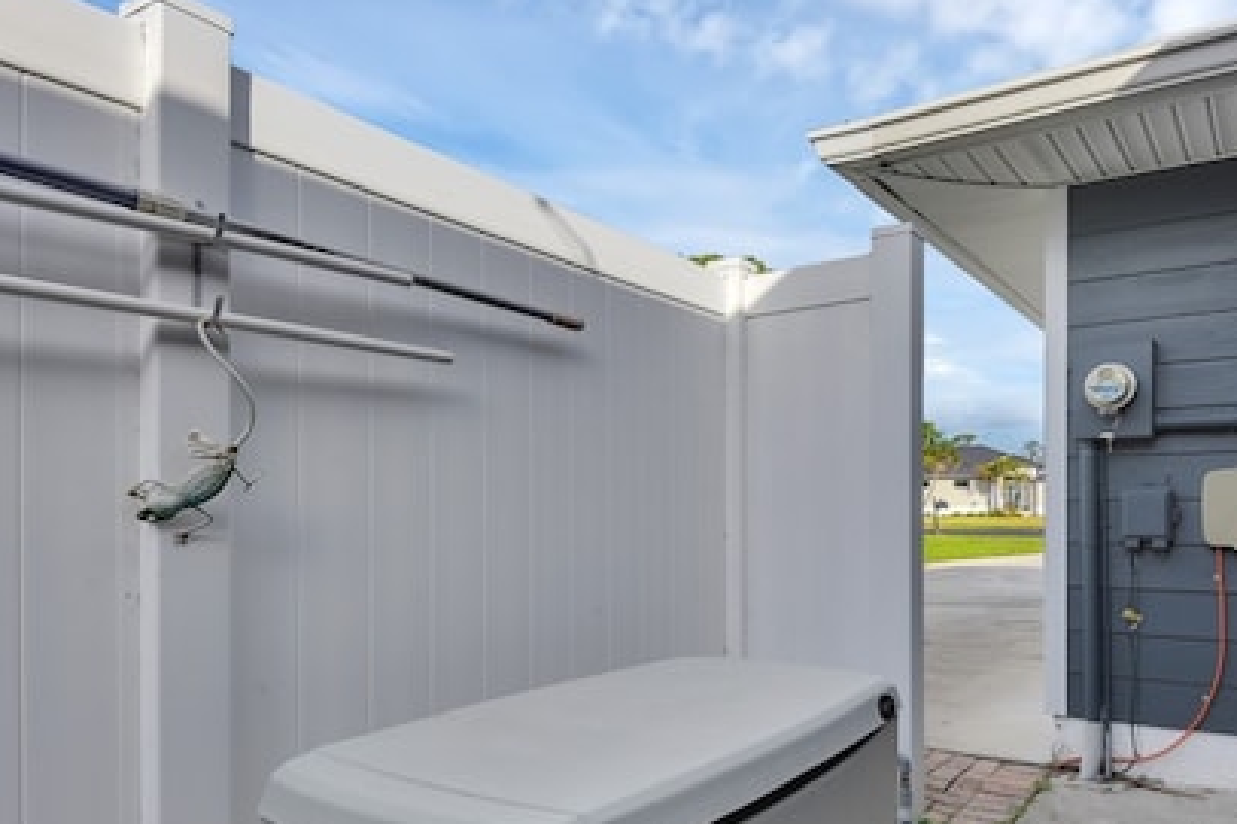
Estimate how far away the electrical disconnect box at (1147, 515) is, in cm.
367.5
